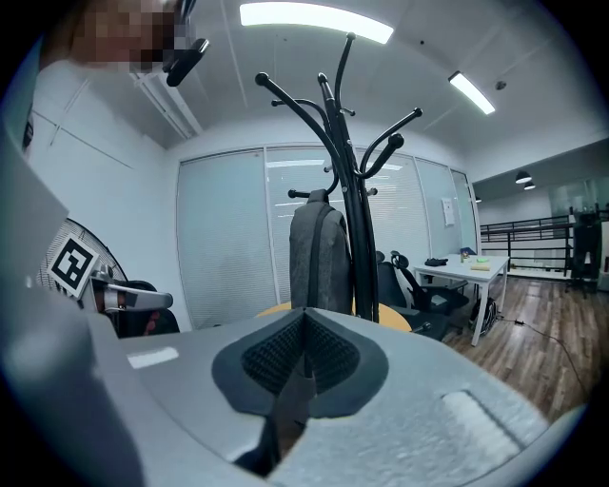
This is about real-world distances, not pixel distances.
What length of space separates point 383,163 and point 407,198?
2.014m

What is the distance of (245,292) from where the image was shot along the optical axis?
1356 millimetres

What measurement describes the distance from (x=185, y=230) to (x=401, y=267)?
2.313 m

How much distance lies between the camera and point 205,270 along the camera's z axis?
4.294ft

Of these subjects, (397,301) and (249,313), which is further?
(249,313)

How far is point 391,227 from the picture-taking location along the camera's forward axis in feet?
5.281

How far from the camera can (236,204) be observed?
1382 millimetres

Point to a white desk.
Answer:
(476, 275)

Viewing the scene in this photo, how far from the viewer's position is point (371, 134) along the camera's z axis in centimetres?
163.4

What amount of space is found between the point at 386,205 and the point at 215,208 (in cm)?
196.6

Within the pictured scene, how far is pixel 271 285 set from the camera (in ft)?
4.570

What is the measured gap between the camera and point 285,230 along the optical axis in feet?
4.705

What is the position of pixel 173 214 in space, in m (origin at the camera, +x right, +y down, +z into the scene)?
(-1.455, -0.260, 1.253)

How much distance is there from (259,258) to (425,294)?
1698mm

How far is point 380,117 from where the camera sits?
1.662 m

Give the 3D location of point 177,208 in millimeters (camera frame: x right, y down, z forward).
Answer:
(-1431, -328, 1283)

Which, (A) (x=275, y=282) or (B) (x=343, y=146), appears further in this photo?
(A) (x=275, y=282)

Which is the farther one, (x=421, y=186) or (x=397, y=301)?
(x=421, y=186)
